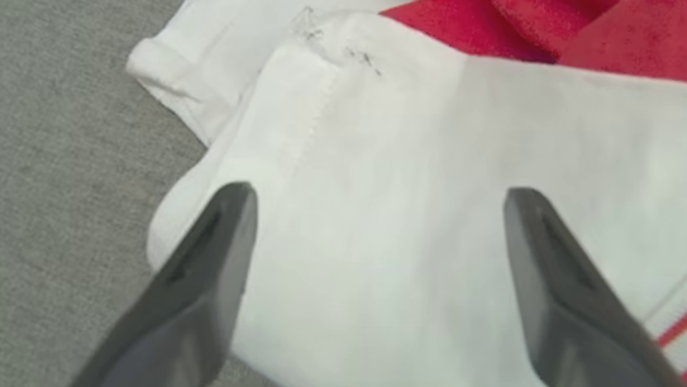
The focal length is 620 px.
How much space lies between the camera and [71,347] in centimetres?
19.9

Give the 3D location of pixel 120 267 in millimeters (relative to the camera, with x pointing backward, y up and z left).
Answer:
(-202, -23, 71)

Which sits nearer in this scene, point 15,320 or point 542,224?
point 542,224

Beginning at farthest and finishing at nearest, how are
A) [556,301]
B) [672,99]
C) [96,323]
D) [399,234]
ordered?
[96,323], [399,234], [672,99], [556,301]

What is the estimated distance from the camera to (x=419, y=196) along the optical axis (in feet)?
0.455

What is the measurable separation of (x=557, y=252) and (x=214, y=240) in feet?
0.166

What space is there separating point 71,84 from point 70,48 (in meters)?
0.015

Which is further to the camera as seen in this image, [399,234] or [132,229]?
[132,229]

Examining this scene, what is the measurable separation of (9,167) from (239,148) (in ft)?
0.370

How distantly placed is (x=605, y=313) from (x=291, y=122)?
0.091 m

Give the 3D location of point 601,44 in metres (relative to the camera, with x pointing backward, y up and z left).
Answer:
(-0.129, 0.032, -0.055)

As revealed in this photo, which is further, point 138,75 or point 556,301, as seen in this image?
point 138,75

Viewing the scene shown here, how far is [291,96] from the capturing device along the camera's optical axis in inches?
6.01

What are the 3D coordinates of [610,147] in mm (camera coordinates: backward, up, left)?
(-115, 9, -50)

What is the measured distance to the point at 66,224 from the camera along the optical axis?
0.683 ft

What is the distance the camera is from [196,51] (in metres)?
0.211

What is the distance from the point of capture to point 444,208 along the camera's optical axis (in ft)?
0.442

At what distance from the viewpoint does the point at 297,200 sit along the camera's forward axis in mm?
144

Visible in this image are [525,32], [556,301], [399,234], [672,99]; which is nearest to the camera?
[556,301]

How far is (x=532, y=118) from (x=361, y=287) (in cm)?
5.1

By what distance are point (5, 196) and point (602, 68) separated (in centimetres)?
19.2

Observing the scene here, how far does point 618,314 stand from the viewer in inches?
3.15

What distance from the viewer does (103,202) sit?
0.681 feet
